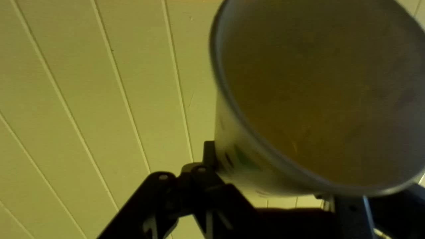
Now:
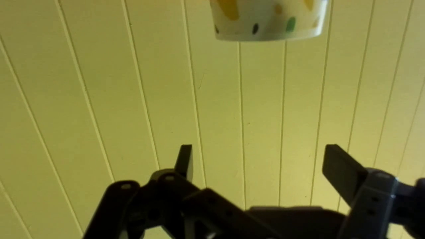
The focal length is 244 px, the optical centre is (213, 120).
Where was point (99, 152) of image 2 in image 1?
[91, 169]
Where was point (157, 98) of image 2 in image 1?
[145, 118]
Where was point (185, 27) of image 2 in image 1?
[170, 49]
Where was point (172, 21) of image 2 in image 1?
[156, 44]
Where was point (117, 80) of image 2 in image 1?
[102, 104]
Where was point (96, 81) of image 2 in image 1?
[80, 106]
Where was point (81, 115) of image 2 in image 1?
[69, 138]
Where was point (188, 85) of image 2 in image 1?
[176, 105]
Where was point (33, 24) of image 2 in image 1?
[3, 55]
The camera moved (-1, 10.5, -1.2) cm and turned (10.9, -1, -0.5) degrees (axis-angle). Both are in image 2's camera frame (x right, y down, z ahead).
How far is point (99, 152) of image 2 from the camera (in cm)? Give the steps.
Match in image 1: (91, 169)
Lens distortion: small
With the camera's turn undone = (91, 169) rotated by (-10.9, 1, 0.5) degrees = (89, 218)
Disparity in y = 218 - 152 = 66 px
Pixels from centre = 218 - 120 = 98 px
Depth = (focal length · move down - pixels from centre · move ahead) / disparity = (244 · 10.5 - 98 · (-1.2)) / 66 = (2562 - (-117.6)) / 66 = 2679.6 / 66 = 40.6 cm
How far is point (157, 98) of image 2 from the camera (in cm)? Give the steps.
Match in image 1: (145, 118)
Lens distortion: small
With the camera's turn undone = (145, 118) rotated by (-10.9, 1, 0.5) degrees = (148, 164)
Disparity in y = 164 - 98 = 66 px
Pixels from centre = 164 - 120 = 44 px
Depth = (focal length · move down - pixels from centre · move ahead) / disparity = (244 · 10.5 - 44 · (-1.2)) / 66 = (2562 - (-52.8)) / 66 = 2614.8 / 66 = 39.6 cm
